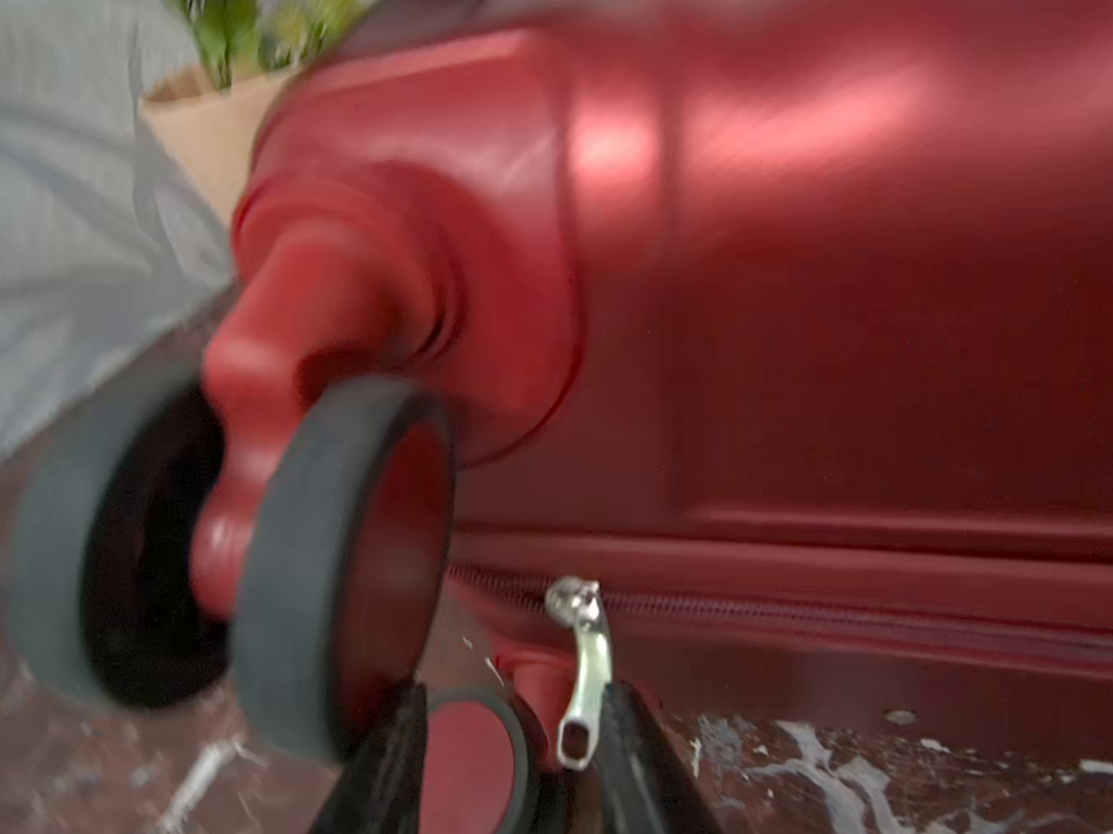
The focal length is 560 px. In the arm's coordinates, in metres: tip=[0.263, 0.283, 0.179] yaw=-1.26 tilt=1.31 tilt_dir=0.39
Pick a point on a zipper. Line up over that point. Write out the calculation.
Zipper: pixel (1016, 645)
Going straight down, the gripper lands: below the picture
Gap right in the picture: about 0.111 m
Gap up in the picture: about 0.026 m
Picture right, in the arm's axes = (cos(yaw), sin(yaw)) = (cos(-1.26), sin(-1.26)) = (0.306, -0.952)
Picture up, in the arm's axes = (-sin(yaw), cos(yaw)) = (0.952, 0.306)
Move = gap right * picture right + gap up * picture up = 0.111 * (0.306, -0.952) + 0.026 * (0.952, 0.306) = (0.059, -0.098) m
New position = tip + move = (0.263, 0.283) + (0.059, -0.098) = (0.322, 0.185) m
Distance to move = sqrt(0.059^2 + (-0.098)^2) = 0.114 m
Lined up before the move (within 0.02 m)? 0.114 >= 0.02, so no
